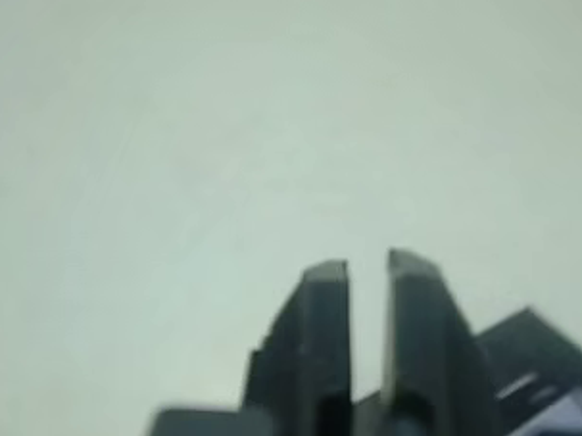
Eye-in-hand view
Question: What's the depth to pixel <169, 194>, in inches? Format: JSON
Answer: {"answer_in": 8.8}

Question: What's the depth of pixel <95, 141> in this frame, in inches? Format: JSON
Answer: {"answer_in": 9.9}

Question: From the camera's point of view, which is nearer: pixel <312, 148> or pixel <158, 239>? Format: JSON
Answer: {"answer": "pixel <158, 239>"}

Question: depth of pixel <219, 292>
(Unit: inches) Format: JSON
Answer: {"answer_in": 7.1}

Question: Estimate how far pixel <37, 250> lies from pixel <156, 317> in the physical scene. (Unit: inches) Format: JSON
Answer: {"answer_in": 2.0}

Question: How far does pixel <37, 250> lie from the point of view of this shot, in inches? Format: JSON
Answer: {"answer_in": 7.7}

